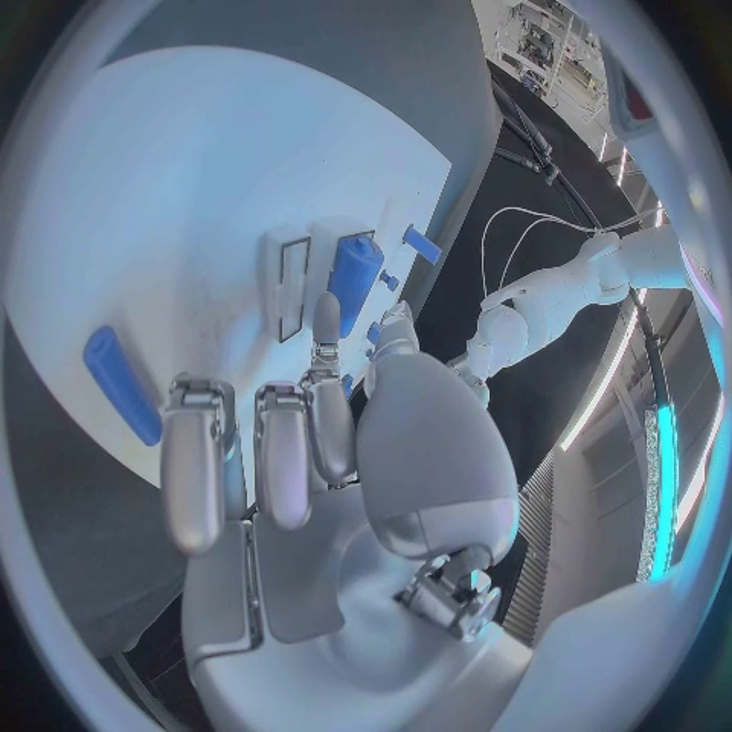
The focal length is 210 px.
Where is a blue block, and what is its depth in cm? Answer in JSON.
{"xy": [353, 276], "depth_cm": 11.8}
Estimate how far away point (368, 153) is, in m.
0.105
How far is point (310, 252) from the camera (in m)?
0.104
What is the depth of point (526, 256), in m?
0.480
